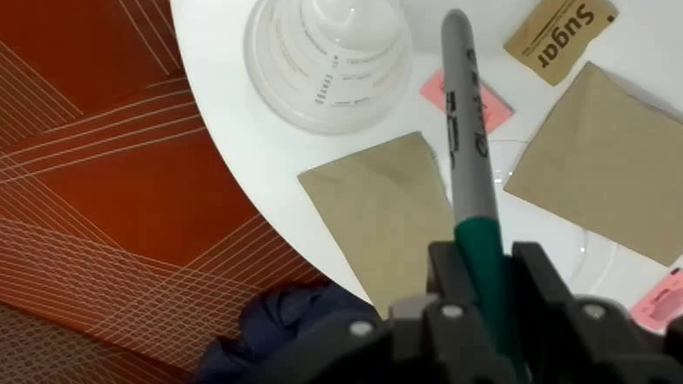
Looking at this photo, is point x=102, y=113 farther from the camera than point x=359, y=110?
yes
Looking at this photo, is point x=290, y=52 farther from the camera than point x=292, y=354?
yes
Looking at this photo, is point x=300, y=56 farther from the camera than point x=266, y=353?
no
